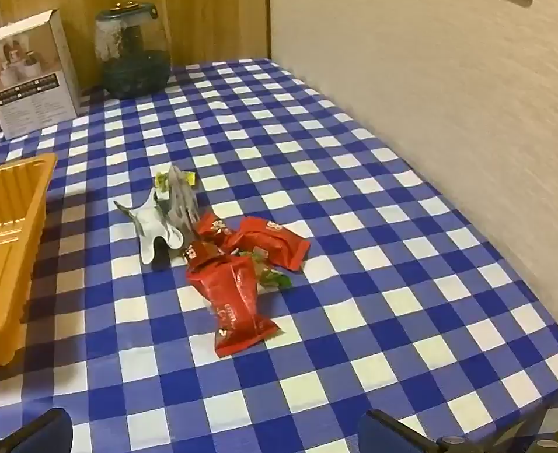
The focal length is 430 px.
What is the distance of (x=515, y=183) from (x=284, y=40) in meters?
0.573

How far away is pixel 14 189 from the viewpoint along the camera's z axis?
0.436 meters

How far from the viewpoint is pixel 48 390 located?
27.6 cm

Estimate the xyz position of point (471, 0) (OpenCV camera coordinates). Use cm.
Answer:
(19.7, -23.3, 36.5)

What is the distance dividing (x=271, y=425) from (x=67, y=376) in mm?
159

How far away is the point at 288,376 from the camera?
29.7cm

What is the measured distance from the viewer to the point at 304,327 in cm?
33.4

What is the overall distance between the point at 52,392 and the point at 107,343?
59mm

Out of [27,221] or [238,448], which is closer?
[238,448]

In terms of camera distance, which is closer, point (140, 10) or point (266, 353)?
point (266, 353)

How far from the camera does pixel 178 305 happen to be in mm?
349

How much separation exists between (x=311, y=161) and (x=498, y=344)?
12.12 inches

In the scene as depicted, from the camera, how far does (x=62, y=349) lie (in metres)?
0.307

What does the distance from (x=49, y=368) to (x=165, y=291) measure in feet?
0.389

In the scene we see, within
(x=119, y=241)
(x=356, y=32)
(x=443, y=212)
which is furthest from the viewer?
(x=356, y=32)

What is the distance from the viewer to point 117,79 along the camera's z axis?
68.9 centimetres

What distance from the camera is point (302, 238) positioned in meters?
0.411

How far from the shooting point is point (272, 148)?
1.838 feet

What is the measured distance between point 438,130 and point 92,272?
15.84 inches

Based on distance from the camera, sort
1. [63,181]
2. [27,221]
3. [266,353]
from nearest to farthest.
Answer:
[266,353] → [27,221] → [63,181]

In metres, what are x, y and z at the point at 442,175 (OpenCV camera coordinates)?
(0.192, -0.066, 0.491)

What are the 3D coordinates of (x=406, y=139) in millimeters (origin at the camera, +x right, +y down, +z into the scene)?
(165, -116, 541)

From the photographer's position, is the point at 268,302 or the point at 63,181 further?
the point at 63,181
